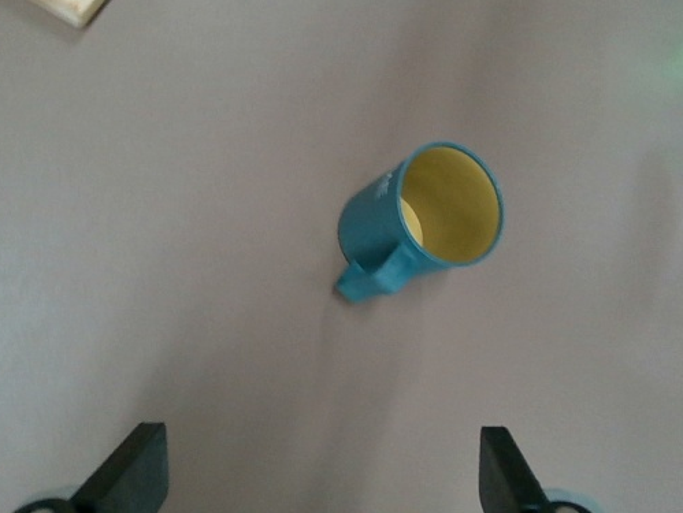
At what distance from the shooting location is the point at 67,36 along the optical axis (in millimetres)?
343

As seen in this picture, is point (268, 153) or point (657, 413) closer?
point (268, 153)

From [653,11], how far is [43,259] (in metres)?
0.726

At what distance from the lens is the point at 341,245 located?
0.397m

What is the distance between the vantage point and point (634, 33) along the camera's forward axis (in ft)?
2.015

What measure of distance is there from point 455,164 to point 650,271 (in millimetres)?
325

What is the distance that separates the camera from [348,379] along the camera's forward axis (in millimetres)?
385

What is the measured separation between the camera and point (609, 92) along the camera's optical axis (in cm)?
57.2

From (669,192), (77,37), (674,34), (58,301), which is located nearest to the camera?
(58,301)

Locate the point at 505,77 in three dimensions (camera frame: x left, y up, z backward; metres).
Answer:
(-0.161, 0.176, -0.507)

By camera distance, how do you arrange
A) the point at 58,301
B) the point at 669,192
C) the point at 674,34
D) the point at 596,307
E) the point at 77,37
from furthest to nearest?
the point at 674,34 → the point at 669,192 → the point at 596,307 → the point at 77,37 → the point at 58,301

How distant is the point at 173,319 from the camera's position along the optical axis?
0.342 m

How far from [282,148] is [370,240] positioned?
0.100m

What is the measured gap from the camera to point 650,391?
0.513m

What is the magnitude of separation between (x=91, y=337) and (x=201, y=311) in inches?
2.61

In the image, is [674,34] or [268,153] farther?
[674,34]

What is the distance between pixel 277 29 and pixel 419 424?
0.323 metres

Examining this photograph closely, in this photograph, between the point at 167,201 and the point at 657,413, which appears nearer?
the point at 167,201

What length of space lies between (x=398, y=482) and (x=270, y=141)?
265 mm

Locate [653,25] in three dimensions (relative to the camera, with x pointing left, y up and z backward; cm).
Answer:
(-39.0, 28.9, -63.5)

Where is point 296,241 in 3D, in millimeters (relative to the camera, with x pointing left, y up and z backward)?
(32, 11, -386)

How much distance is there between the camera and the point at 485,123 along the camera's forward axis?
484 mm

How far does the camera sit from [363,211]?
0.367 m
